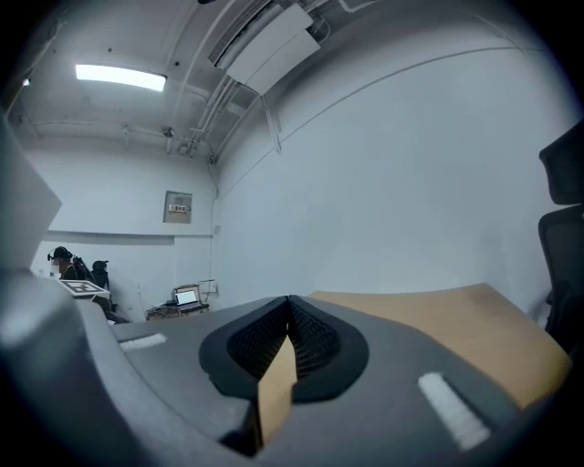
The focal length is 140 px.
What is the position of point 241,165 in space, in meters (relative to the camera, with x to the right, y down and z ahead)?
(-0.725, -0.945, 1.839)

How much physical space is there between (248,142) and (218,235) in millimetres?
1619

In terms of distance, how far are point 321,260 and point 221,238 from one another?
188.9 cm

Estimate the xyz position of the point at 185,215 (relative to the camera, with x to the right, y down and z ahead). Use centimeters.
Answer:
(-184.0, -25.6, 206.2)

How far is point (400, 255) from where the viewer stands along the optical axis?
24.16 inches

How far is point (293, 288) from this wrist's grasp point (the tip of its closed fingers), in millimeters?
1076

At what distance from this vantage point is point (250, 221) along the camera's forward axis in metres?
1.581

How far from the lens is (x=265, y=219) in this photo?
4.562ft

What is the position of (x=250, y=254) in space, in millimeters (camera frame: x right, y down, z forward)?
(-471, 284, 1547)

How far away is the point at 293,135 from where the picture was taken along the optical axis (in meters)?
1.176

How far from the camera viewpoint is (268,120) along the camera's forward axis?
4.377 feet

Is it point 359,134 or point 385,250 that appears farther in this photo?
point 359,134

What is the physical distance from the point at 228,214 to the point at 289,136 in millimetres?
1440

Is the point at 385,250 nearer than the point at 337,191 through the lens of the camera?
Yes

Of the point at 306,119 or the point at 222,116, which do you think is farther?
the point at 222,116

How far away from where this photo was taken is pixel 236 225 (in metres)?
1.818

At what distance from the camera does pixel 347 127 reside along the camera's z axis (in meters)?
0.820

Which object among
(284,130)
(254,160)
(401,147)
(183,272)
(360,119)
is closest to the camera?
(401,147)

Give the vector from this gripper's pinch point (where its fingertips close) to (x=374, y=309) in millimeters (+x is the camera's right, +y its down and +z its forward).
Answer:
(374, 297, 400)

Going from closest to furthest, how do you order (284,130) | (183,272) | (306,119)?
(306,119) < (284,130) < (183,272)

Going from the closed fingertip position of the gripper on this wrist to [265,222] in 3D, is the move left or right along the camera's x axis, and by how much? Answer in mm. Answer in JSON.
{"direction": "left", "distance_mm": 248}

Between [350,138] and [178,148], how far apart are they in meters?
2.857

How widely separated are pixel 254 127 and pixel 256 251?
5.682ft

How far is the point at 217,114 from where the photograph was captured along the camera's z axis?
5.120 ft

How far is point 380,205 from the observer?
69.7cm

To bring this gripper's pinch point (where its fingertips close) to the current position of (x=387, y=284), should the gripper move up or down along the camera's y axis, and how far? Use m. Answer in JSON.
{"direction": "down", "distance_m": 0.243}

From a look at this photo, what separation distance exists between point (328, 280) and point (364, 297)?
28.0cm
